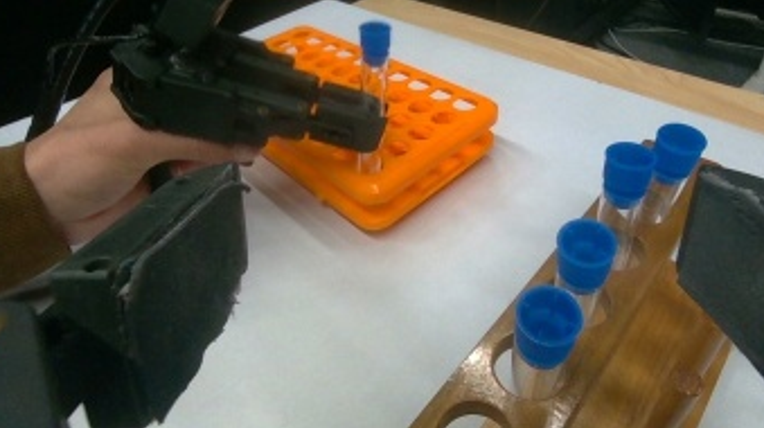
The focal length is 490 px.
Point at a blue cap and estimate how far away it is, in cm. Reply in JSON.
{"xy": [551, 318], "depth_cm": 12.0}
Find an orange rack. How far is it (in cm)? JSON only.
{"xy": [438, 138], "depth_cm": 31.1}
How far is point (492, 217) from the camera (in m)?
0.321
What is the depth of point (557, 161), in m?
0.360
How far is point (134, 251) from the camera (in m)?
0.062
